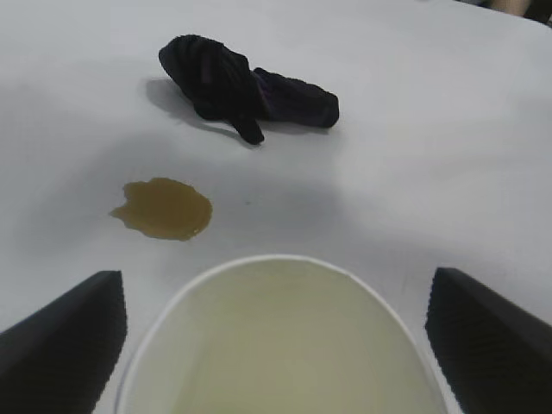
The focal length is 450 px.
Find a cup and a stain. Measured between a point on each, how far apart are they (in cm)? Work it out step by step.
Cup: at (285, 361), depth ~ 14.5 cm
Stain: at (165, 209), depth ~ 21.8 cm
Gap in the image plane ~ 7.5 cm
Depth gap = 21.8 - 14.5 = 7.3 cm
Straight-line distance = sqrt(gap in the image plane**2 + depth gap**2) = sqrt(7.5**2 + 7.3**2) = 10.5 cm
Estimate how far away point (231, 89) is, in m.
0.260
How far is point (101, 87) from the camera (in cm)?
28.9
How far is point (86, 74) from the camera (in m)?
0.298
